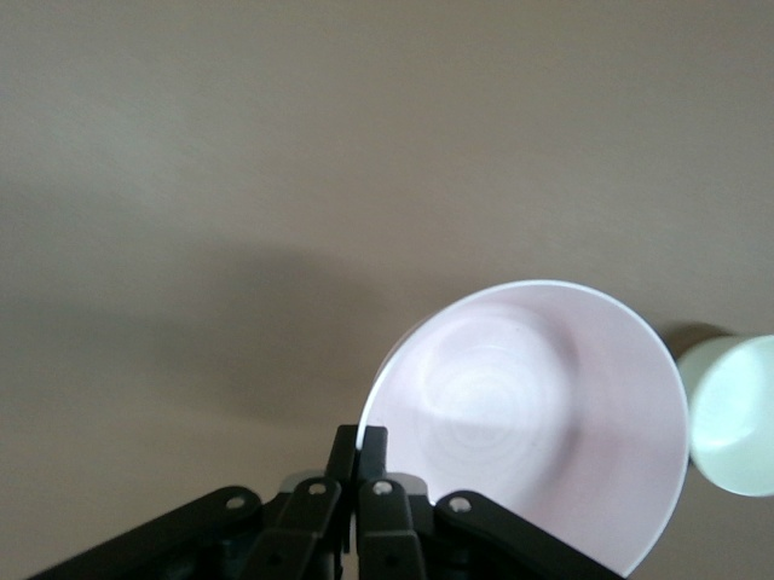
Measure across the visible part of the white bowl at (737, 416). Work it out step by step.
True size ≈ 11.4 cm
Edges: (725, 336), (725, 489)
Size in pixels = 489 − 336 = 153 px
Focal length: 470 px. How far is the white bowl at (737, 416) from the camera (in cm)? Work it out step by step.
Distance from the camera = focal length × true size ÷ size in pixels = 470 × 11.4 ÷ 153 = 35.0 cm
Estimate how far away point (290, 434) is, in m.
0.34
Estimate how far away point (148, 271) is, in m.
0.31
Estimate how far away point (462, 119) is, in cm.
32.1
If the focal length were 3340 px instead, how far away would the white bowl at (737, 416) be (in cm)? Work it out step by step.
Distance from the camera = focal length × true size ÷ size in pixels = 3340 × 11.4 ÷ 153 = 248.9 cm
